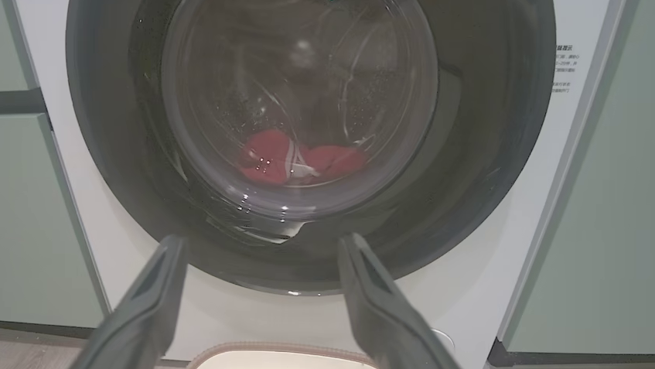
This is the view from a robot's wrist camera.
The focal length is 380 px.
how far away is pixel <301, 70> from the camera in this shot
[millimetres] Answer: ~478 millimetres
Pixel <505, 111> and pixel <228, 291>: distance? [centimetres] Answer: ~43.3 centimetres
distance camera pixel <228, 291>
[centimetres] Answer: ~56.2 centimetres
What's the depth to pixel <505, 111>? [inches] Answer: ~16.5 inches
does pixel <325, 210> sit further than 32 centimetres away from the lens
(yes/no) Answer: yes
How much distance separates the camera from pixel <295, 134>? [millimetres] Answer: ~521 millimetres
